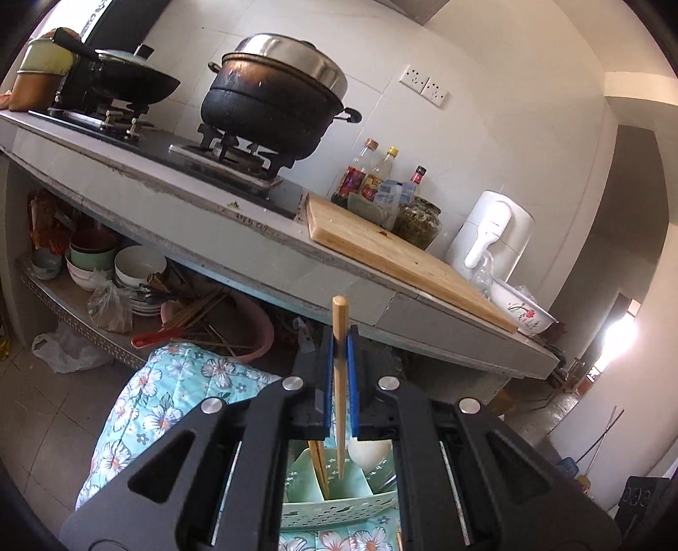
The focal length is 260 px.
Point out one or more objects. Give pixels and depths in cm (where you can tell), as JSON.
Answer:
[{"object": "mint-green utensil holder", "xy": [339, 507]}, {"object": "cutting board", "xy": [394, 250]}, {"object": "grey counter", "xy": [237, 237], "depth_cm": 27.3}, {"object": "wooden chopstick", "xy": [340, 407]}, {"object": "white kettle", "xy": [492, 233], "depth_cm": 64.8}, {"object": "black pot", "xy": [271, 98], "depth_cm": 35.3}]

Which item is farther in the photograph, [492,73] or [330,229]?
[492,73]

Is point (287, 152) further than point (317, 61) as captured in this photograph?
Yes

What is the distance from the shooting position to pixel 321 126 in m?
0.46

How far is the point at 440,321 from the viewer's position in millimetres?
355

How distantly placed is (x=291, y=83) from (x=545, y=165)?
3.802 feet

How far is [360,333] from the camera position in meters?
0.34

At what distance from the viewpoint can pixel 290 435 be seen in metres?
0.07

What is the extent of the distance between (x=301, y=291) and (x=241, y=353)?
0.32 meters

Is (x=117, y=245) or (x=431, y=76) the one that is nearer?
(x=117, y=245)

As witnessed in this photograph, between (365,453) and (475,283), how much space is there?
53.5cm

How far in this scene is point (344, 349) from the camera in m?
0.12

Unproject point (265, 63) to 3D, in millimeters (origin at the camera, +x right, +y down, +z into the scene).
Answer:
(-125, -343, 319)

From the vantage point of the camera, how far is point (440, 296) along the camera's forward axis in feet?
1.17

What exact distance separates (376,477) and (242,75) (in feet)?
2.03

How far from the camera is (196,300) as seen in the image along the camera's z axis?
548 mm

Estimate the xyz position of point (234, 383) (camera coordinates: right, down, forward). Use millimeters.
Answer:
(-174, 187, 371)

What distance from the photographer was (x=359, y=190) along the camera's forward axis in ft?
2.56
